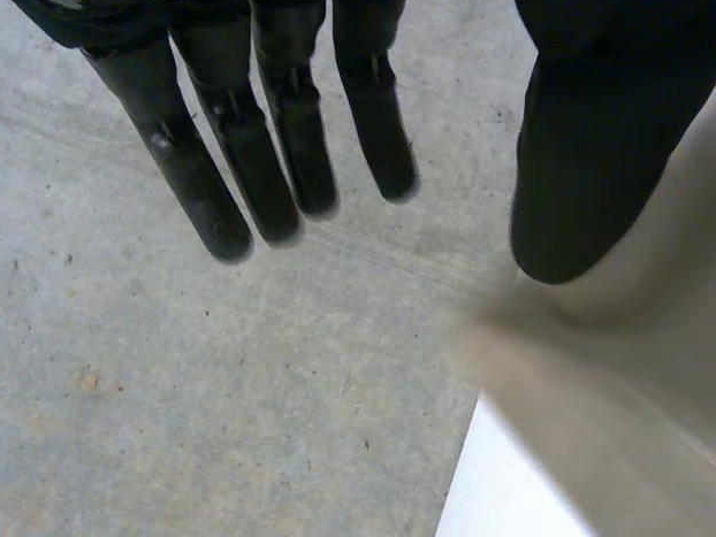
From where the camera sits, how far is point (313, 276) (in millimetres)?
518

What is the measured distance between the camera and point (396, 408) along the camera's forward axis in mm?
497

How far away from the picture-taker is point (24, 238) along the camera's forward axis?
51.5cm

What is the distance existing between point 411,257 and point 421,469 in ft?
0.773

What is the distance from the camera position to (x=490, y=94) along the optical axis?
561 mm

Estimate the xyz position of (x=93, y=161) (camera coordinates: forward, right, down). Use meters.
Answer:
(0.532, -0.312, -0.127)

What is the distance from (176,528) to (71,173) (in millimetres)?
418

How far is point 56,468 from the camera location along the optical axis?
1.562 feet

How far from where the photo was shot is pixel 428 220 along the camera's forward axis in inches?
20.97

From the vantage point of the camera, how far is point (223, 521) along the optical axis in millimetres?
473

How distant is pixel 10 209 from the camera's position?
520mm

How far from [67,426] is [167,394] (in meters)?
0.111

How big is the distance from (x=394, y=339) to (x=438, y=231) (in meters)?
0.136

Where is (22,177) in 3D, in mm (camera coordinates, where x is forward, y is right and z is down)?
(527, -393, -107)
